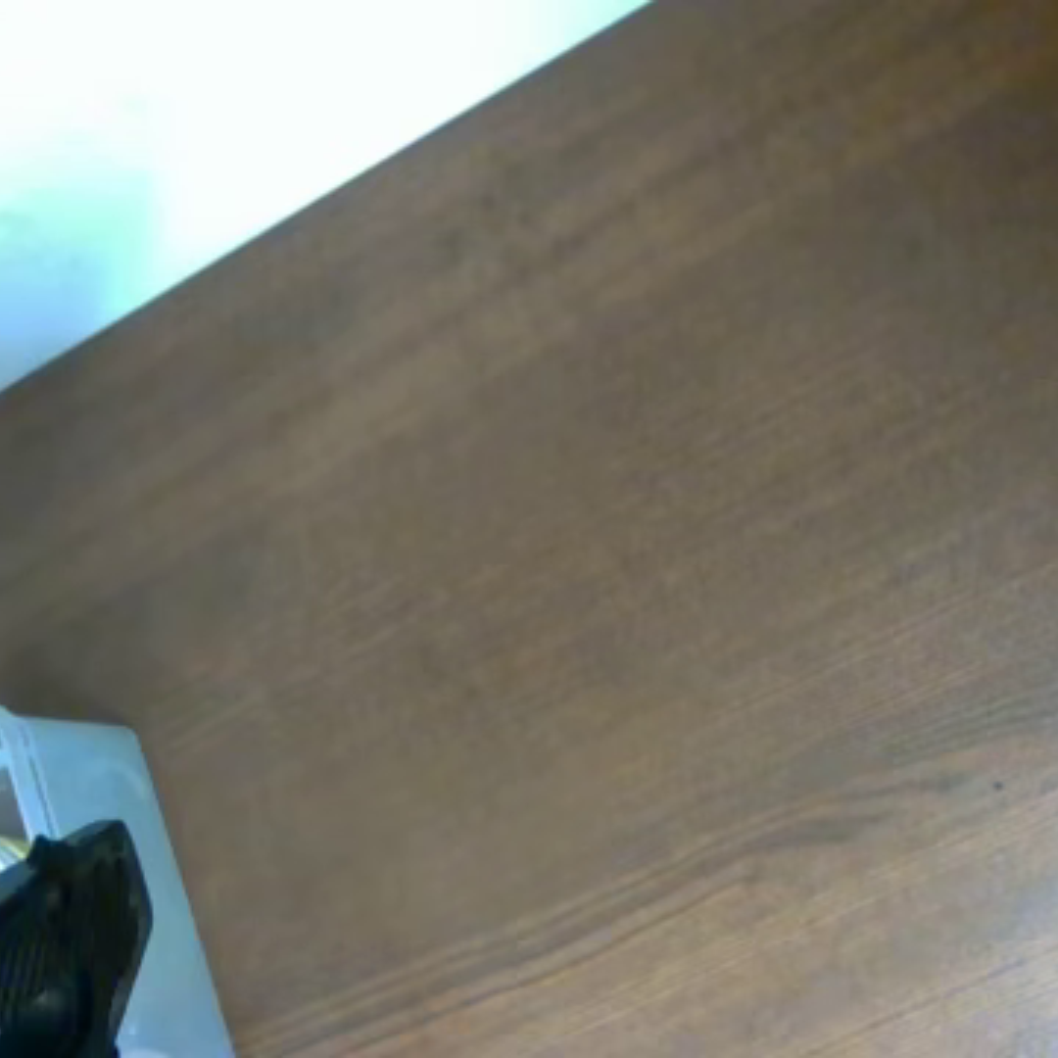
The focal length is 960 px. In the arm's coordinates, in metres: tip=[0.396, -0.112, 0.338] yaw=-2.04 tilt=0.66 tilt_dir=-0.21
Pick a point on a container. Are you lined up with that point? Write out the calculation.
Container: at (13, 753)
Going straight down, the gripper lands at: (758, 762)
Gap right in the image ≈ -0.305 m
Gap up in the image ≈ 0.001 m
Image right, in the arm's axes = (cos(yaw), sin(yaw)) = (cos(-2.04), sin(-2.04)) = (-0.452, -0.892)
Image up, in the arm's axes = (-sin(yaw), cos(yaw)) = (0.892, -0.452)
Move = gap right × image right + gap up × image up = -0.305 × (-0.452, -0.892) + 0.001 × (0.892, -0.452) = (0.139, 0.272) m
Target = tip + move = (0.396, -0.112) + (0.139, 0.272) = (0.535, 0.160) m
Length of the move = √(0.139² + 0.272²) = 0.305 m
Lined up (within 0.02 m)? 0.305 ≥ 0.02, so no
